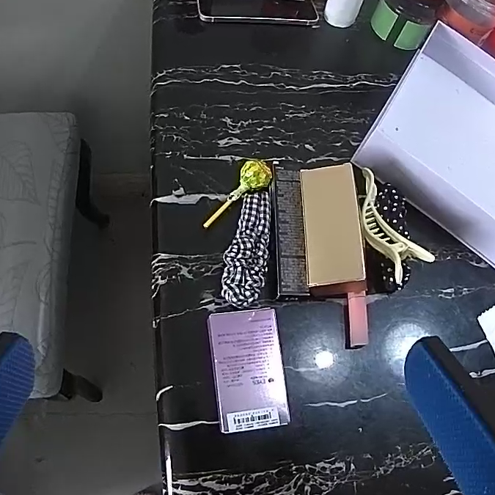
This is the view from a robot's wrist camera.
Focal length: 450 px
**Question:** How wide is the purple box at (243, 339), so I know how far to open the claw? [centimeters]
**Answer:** 5.0 centimeters

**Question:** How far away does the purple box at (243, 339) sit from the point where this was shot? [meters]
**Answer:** 0.321 meters

